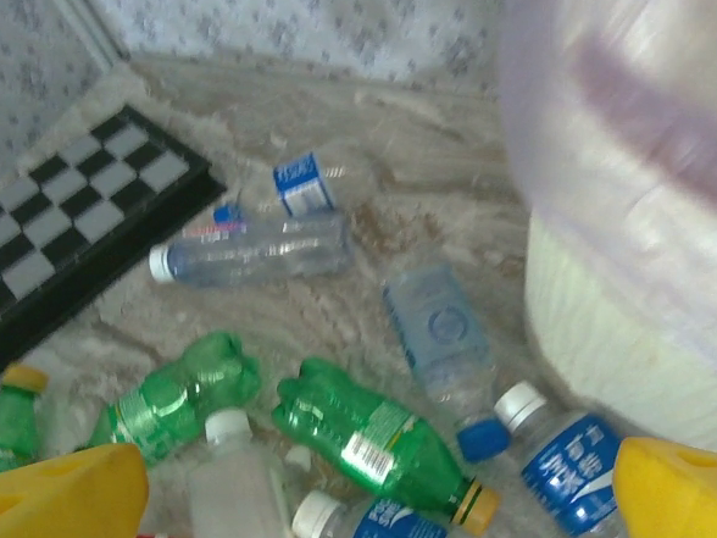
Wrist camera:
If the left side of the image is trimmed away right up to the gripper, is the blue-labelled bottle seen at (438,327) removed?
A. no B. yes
A. no

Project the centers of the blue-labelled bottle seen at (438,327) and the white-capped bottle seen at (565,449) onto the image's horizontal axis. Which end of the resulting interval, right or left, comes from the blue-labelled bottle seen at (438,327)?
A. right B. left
B. left

